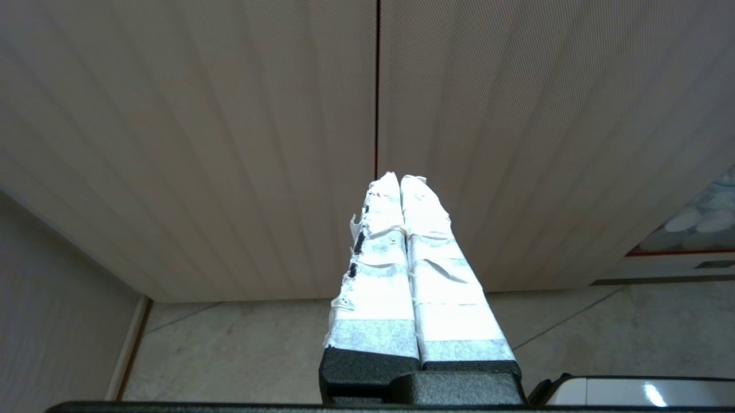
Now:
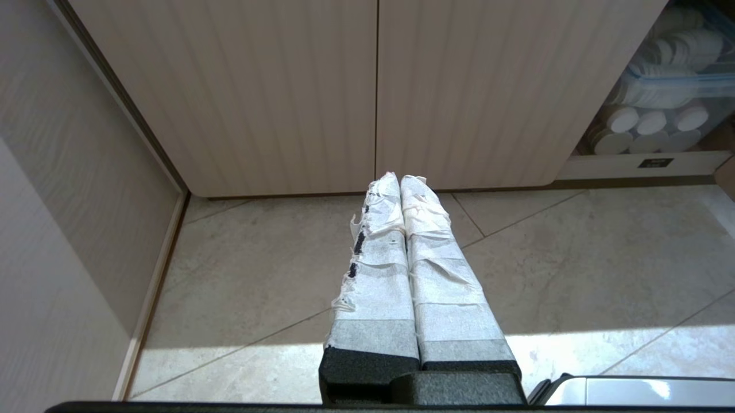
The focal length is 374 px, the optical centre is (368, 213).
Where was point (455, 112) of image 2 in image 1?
[478, 232]
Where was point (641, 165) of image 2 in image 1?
[699, 266]
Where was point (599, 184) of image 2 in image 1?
[641, 278]
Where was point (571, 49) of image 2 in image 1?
[638, 173]
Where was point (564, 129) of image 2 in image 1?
[612, 243]
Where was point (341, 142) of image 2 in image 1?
[332, 259]
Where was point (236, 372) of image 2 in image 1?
out of view
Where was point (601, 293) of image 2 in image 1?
out of view
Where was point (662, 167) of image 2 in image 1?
[723, 267]
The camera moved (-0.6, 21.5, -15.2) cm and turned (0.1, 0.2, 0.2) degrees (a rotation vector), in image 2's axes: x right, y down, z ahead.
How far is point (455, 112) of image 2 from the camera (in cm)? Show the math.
Same point in image 1: (478, 232)
Lens distortion: small
With the camera's turn undone = (478, 232) rotated by (-0.1, -0.2, -0.2) degrees = (477, 232)
Parallax in y = 232 - 112 = 120 px
Pixels from centre = 232 - 213 = 19 px
Depth = (focal length * move down - pixels from centre * move ahead) / parallax = (374 * 21.5 - 19 * (-15.2)) / 120 = (8041 - (-288.8)) / 120 = 8329.8 / 120 = 69.4 cm
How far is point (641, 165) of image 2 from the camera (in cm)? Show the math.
Same point in image 1: (699, 266)
Lens distortion: small
With the camera's turn undone = (699, 266) rotated by (-0.1, -0.2, -0.2) degrees = (697, 265)
Parallax in y = 265 - 165 = 100 px
Pixels from centre = 265 - 213 = 52 px
Depth = (focal length * move down - pixels from centre * move ahead) / parallax = (374 * 21.5 - 52 * (-15.2)) / 100 = (8041 - (-790.4)) / 100 = 8831.4 / 100 = 88.3 cm
